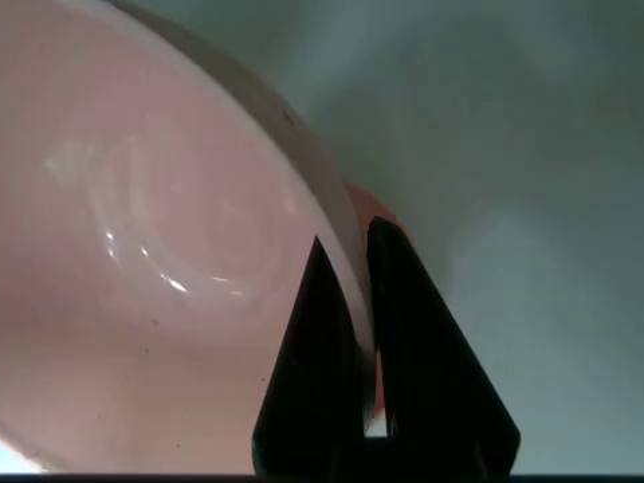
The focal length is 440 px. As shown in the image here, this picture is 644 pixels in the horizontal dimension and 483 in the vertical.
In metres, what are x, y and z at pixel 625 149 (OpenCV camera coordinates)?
(0.149, -0.045, 0.212)

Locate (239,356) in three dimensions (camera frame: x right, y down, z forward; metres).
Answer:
(-0.030, 0.042, 0.159)

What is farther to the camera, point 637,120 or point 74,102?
point 637,120

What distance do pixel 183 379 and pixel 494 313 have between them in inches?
5.18

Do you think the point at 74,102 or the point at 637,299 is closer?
the point at 74,102

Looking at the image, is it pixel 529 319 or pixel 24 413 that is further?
pixel 529 319

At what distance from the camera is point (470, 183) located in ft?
0.722

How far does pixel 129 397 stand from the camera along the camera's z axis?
155 mm

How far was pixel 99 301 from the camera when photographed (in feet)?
0.533

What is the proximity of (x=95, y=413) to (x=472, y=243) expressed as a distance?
0.169m

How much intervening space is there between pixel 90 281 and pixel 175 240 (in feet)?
0.117

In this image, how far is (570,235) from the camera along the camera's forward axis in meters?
0.196

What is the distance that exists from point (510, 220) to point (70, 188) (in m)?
0.185

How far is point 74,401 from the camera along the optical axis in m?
0.151

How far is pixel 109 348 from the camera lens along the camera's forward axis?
0.160 meters

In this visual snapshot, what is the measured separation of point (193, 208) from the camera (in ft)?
0.499

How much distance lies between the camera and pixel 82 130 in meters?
0.145

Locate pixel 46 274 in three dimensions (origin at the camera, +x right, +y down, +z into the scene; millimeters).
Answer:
(-99, 12, 158)

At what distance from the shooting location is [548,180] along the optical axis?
0.212 metres

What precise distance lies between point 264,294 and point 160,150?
6.0 cm

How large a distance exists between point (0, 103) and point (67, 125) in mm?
19
